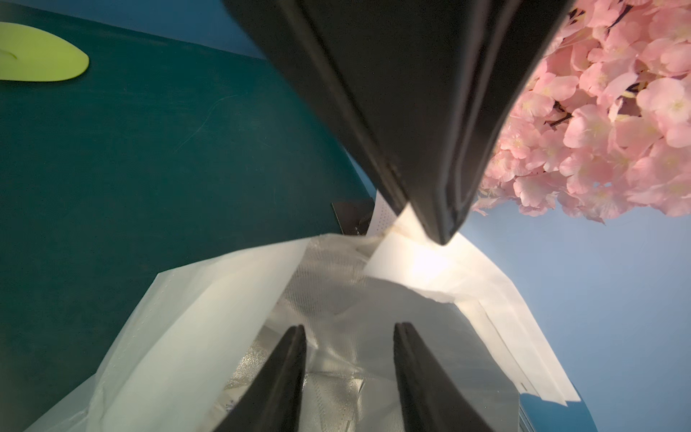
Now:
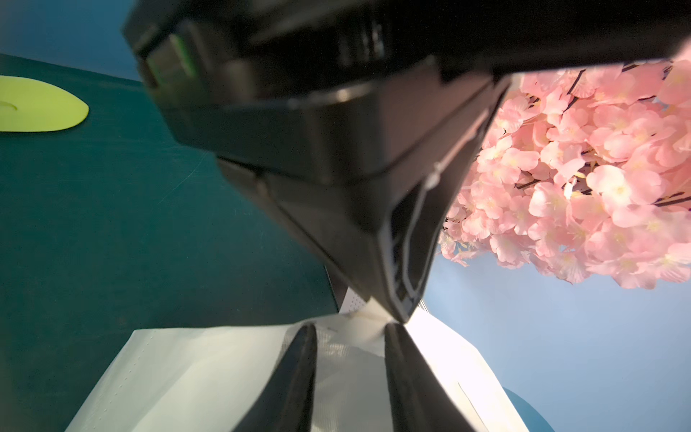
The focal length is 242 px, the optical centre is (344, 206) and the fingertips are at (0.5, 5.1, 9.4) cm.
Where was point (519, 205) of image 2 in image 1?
[551, 140]
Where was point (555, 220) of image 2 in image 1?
[594, 150]
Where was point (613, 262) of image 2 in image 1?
[661, 187]
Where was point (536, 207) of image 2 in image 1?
[572, 136]
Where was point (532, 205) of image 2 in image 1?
[568, 134]
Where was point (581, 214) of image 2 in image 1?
[625, 140]
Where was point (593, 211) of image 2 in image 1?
[641, 134]
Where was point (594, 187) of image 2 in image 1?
[645, 106]
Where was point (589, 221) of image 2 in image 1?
[635, 147]
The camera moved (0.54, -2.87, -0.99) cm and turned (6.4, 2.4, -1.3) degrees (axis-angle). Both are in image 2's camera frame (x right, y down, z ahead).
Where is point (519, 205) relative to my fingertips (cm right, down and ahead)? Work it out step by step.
In image 1: (551, 140)
Lens distortion: small, but non-square pixels can throw off triangulation
Estimated depth ≈ 27.3 cm
Right of the camera = (x − centre x) × depth ÷ focal length = (519 − 344) × 27.3 ÷ 242 = 19.7 cm
Down from the camera = (y − centre y) × depth ÷ focal length = (205 − 206) × 27.3 ÷ 242 = -0.1 cm
From the fingertips = (right, down, depth) − fingertips = (19.7, -0.1, 27.3) − (0.5, 5.1, 9.4) = (19.2, -5.2, 17.9) cm
Between the fingers? no
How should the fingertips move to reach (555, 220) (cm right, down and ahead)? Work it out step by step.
In image 1: (594, 150)
Lens distortion: small, but non-square pixels can throw off triangulation
Estimated depth ≈ 23.2 cm
Right of the camera = (x − centre x) × depth ÷ focal length = (555 − 344) × 23.2 ÷ 242 = 20.2 cm
Down from the camera = (y − centre y) × depth ÷ focal length = (220 − 206) × 23.2 ÷ 242 = 1.3 cm
From the fingertips = (right, down, depth) − fingertips = (20.2, 1.3, 23.2) − (0.5, 5.1, 9.4) = (19.7, -3.8, 13.8) cm
Between the fingers? no
